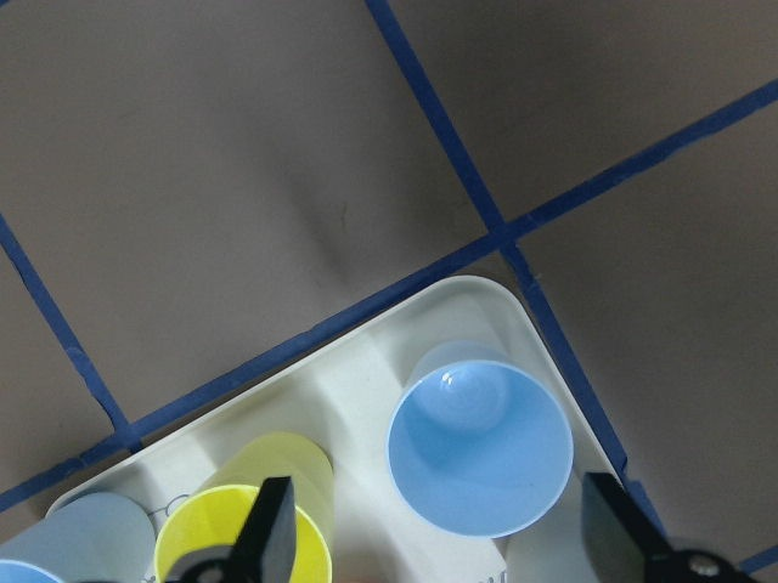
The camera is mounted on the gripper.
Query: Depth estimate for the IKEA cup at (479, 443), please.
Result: 306 millimeters
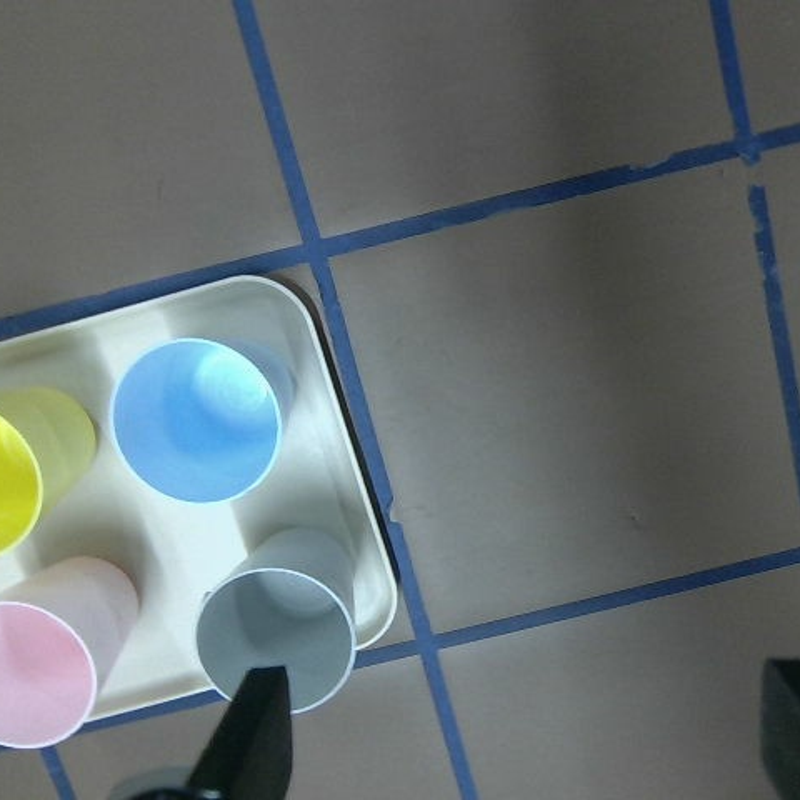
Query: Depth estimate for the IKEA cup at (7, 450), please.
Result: 402 millimeters
